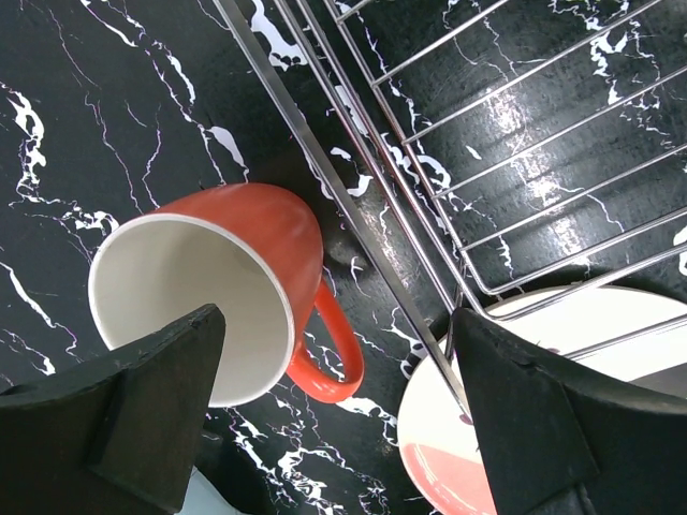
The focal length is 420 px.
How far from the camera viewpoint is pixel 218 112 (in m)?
0.228

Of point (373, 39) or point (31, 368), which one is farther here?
point (31, 368)

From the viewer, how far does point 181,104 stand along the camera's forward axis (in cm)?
22.9

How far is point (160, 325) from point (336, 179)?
116mm

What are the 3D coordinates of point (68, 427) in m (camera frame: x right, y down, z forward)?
(-0.042, 0.025, 0.063)

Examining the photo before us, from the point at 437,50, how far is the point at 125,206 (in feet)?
0.663

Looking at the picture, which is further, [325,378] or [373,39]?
[373,39]

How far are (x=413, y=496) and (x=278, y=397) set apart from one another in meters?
0.129

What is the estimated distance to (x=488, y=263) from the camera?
0.236 meters

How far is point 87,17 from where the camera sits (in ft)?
0.721

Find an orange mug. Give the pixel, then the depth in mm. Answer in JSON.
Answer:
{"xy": [231, 269], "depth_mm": 241}

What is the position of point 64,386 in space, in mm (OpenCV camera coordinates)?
(-50, 22, 74)

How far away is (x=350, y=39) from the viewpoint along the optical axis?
0.204m

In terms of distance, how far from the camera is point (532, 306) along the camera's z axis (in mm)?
231

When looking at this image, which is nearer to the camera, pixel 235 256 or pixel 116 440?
pixel 116 440

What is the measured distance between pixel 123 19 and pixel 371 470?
0.327 meters

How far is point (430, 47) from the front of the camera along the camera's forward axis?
19.9cm

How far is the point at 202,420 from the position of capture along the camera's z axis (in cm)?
12.7
